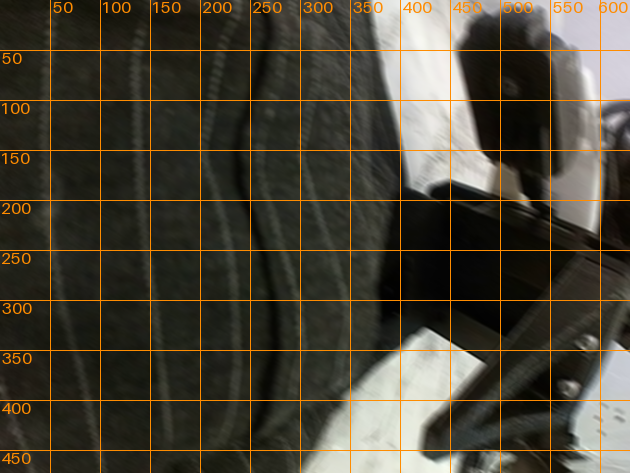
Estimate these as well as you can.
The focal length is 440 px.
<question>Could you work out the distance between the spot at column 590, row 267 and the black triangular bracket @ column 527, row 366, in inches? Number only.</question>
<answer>1.7</answer>
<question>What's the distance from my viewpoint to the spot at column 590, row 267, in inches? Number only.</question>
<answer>5.0</answer>
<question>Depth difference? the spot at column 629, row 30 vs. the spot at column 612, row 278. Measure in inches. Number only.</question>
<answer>14.5</answer>
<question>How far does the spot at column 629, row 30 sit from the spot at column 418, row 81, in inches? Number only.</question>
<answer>19.1</answer>
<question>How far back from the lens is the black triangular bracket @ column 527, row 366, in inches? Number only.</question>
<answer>4.4</answer>
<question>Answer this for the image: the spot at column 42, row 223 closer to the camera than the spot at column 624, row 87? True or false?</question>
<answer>True</answer>
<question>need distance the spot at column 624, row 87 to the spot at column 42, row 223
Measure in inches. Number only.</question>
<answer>28.0</answer>
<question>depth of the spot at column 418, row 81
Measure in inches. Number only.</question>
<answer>11.1</answer>
